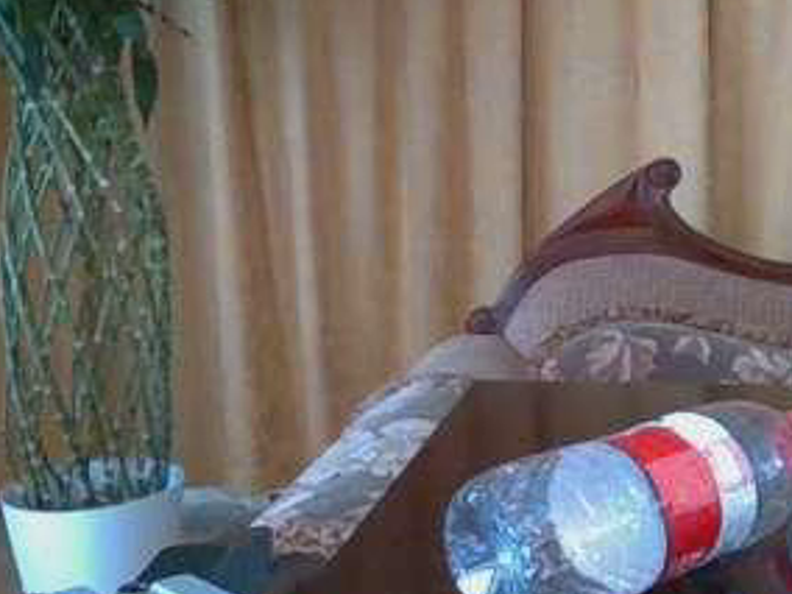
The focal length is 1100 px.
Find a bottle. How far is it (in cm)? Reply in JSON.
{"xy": [564, 531], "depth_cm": 39.8}
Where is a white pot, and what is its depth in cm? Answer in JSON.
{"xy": [99, 545], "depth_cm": 190.5}
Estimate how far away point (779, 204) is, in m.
2.358
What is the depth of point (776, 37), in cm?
231.3
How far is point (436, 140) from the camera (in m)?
2.472
